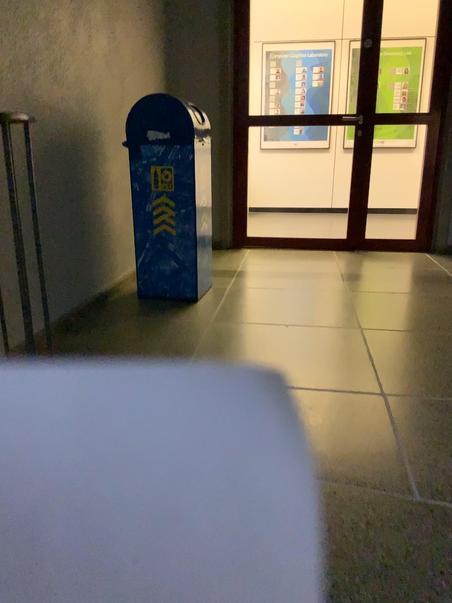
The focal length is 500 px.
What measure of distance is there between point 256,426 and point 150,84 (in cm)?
283

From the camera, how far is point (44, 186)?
2.12 m

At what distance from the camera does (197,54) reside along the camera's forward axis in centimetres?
404

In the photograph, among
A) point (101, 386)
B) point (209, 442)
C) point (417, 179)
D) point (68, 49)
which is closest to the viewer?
point (209, 442)

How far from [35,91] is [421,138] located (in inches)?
121

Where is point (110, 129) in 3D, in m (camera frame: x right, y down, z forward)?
(-0.66, -0.96, 2.91)

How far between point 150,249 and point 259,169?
1.83 meters

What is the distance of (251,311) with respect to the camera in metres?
2.69

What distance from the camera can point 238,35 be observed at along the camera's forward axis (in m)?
4.00

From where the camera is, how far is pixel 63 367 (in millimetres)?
1891

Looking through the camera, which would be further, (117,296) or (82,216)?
(117,296)

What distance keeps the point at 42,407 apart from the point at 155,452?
0.49 m

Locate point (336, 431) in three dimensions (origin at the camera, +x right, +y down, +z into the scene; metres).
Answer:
(0.35, 0.43, 1.57)

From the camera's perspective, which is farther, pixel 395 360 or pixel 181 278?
pixel 181 278

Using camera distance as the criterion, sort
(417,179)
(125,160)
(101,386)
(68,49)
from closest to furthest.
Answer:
(101,386), (68,49), (125,160), (417,179)

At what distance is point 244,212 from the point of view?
434cm

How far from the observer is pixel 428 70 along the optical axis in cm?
386

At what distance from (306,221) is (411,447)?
3071mm

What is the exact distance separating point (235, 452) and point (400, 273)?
7.66 ft

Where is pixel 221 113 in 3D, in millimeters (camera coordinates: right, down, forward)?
(-31, -1510, 4172)

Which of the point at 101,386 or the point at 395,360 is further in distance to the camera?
the point at 395,360

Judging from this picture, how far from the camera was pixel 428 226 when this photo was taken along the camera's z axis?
4.12 m

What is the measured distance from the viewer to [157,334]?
7.79 feet
